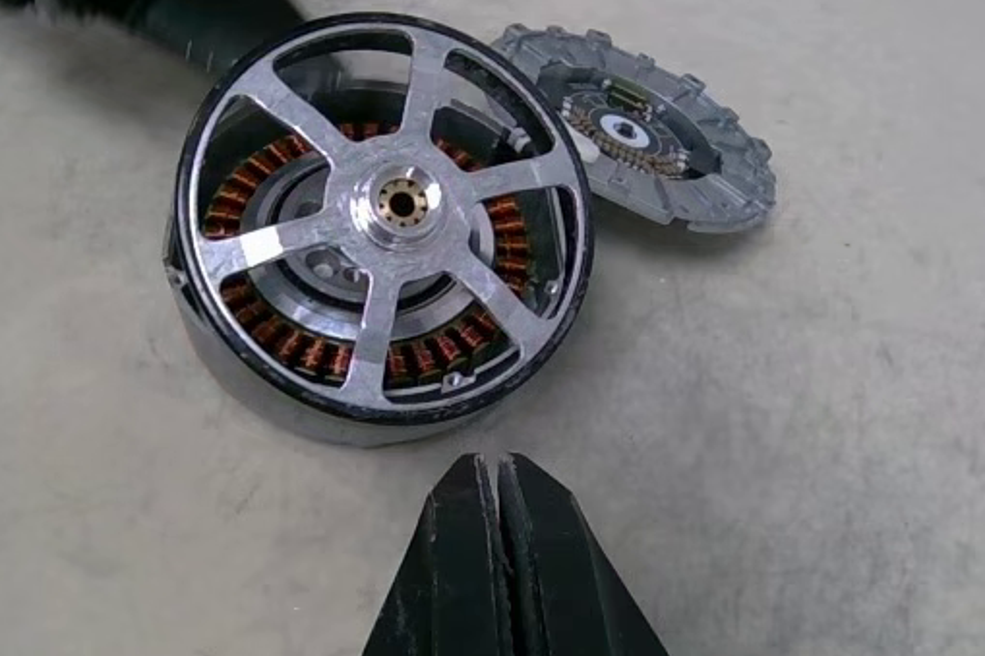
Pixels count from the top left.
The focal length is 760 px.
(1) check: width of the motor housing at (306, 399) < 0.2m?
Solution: Yes
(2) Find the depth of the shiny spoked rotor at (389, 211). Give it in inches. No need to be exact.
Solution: 7
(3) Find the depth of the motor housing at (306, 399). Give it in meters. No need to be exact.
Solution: 0.15
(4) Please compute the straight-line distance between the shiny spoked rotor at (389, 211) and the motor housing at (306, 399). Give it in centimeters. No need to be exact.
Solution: 5
